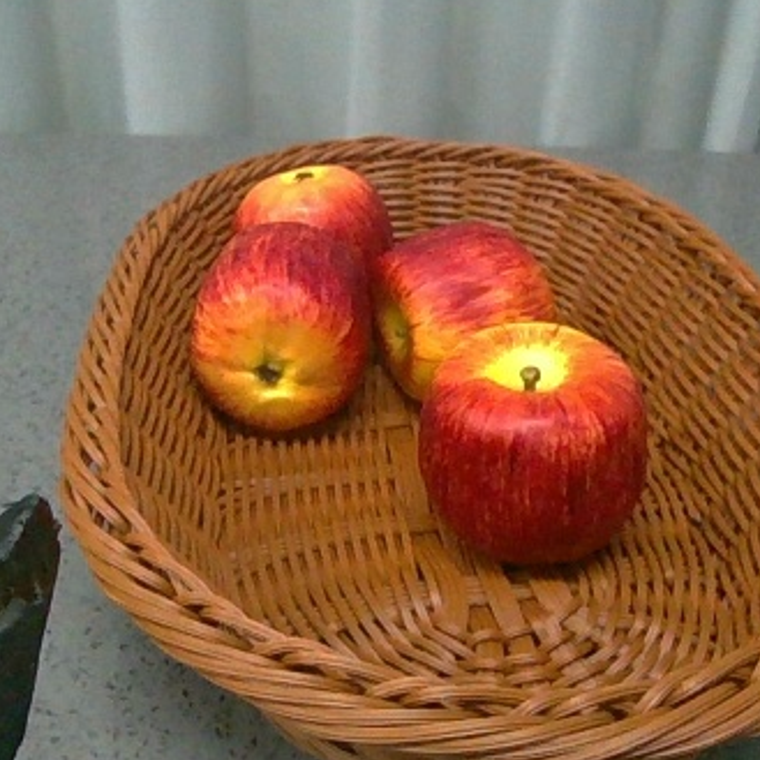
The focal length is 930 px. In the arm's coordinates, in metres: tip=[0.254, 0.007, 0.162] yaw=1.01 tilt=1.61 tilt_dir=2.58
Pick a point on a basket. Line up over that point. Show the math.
Basket: pixel (481, 694)
Where the gripper would land: below the picture
Gap right in the picture ≈ 0.020 m
Gap up in the picture ≈ 0.044 m
Picture right, in the arm's axes = (cos(yaw), sin(yaw)) = (cos(1.01), sin(1.01)) = (0.532, 0.847)
Picture up, in the arm's axes = (-sin(yaw), cos(yaw)) = (-0.847, 0.532)
Move = gap right * picture right + gap up * picture up = 0.020 * (0.532, 0.847) + 0.044 * (-0.847, 0.532) = (-0.027, 0.040) m
Goal = tip + move = (0.254, 0.007) + (-0.027, 0.040) = (0.227, 0.047) m
Length of the move = sqrt((-0.027)^2 + 0.040^2) = 0.048 m
Lined up to begin with (within 0.02 m)? 0.048 >= 0.02, so no
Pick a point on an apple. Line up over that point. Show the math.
Apple: pixel (534, 419)
Where the gripper would land: below the picture
Gap right in the picture ≈ 0.043 m
Gap up in the picture ≈ 0.126 m
Picture right, in the arm's axes = (cos(yaw), sin(yaw)) = (cos(1.01), sin(1.01)) = (0.532, 0.847)
Picture up, in the arm's axes = (-sin(yaw), cos(yaw)) = (-0.847, 0.532)
Move = gap right * picture right + gap up * picture up = 0.043 * (0.532, 0.847) + 0.126 * (-0.847, 0.532) = (-0.084, 0.103) m
Goal = tip + move = (0.254, 0.007) + (-0.084, 0.103) = (0.170, 0.110) m
Length of the move = sqrt((-0.084)^2 + 0.103^2) = 0.133 m
Lined up to begin with (within 0.02 m)? 0.133 >= 0.02, so no
